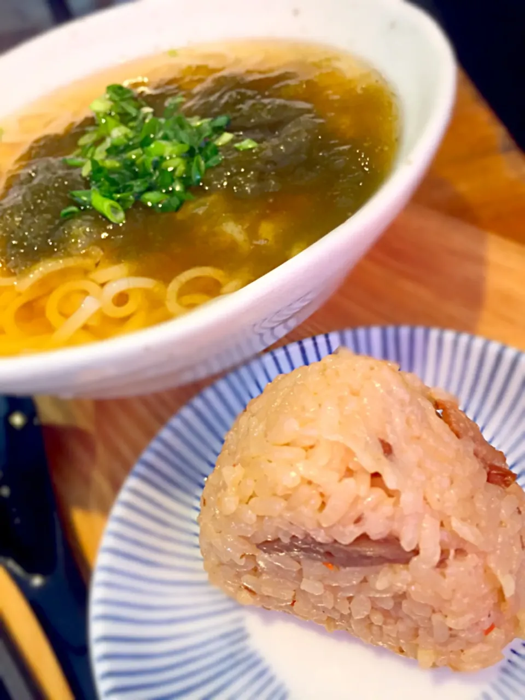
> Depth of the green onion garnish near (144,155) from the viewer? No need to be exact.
30 cm
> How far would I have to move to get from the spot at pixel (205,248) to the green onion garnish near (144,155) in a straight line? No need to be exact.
4 cm
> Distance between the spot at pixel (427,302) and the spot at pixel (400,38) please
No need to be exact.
9 cm
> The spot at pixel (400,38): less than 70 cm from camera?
Yes
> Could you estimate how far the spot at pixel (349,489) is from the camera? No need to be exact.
23 cm
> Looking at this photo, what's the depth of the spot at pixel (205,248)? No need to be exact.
28 cm
